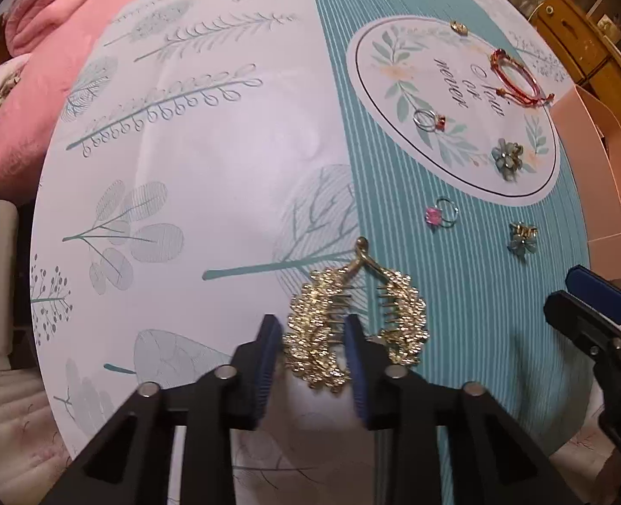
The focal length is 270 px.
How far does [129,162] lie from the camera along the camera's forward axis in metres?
0.14

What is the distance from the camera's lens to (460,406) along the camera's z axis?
57 millimetres

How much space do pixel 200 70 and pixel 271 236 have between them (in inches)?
5.79

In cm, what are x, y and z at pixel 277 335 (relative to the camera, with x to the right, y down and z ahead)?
(-1.5, 3.7, 11.3)

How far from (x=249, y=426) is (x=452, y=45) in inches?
11.63

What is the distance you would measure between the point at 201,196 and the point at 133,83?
152 millimetres

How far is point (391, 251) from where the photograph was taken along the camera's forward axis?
133 millimetres

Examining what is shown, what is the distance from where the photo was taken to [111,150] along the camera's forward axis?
5.81 inches

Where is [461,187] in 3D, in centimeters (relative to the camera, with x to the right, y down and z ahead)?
(9.2, -3.9, 13.8)

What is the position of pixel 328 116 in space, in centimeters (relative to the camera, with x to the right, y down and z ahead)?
(1.1, -8.2, 14.5)

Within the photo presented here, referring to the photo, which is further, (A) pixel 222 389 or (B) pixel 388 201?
(B) pixel 388 201

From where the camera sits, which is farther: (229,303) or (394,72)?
(394,72)

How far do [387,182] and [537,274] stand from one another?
0.12 meters

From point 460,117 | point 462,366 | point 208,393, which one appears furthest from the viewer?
point 460,117

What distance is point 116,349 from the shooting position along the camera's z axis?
0.417ft

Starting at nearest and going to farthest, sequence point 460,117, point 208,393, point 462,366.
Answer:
point 208,393 < point 462,366 < point 460,117

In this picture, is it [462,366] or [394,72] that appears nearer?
[462,366]

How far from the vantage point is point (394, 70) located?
0.496ft

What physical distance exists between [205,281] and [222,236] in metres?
0.03

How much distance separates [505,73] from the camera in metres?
0.15

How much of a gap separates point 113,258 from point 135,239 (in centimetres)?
2.2

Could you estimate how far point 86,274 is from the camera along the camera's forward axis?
5.30 inches

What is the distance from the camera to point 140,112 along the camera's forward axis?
15.1 cm
